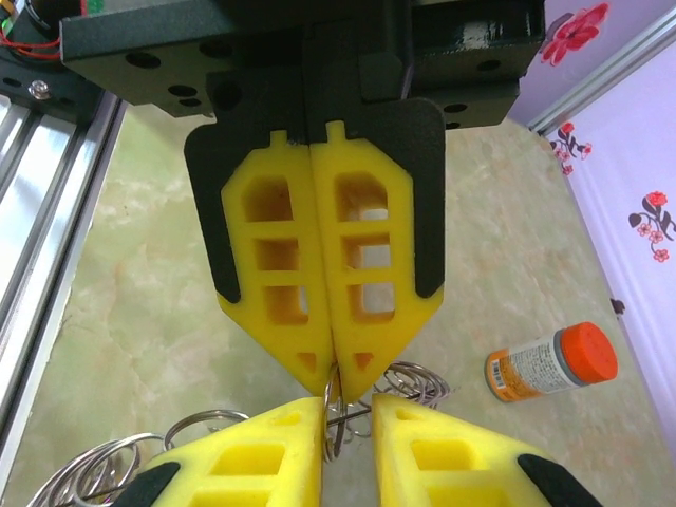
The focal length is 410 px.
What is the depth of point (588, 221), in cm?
73.7
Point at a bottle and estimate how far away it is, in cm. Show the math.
Pixel: (574, 358)
Edge pixels: (486, 378), (612, 347)
Apparent size = √((612 - 486)² + (378 - 347)²) = 130 px
True size ≈ 11.6 cm
Depth = focal length × true size / apparent size = 410 × 11.6 / 130 = 36.6 cm
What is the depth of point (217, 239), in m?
0.089
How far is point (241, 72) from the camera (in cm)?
8.2
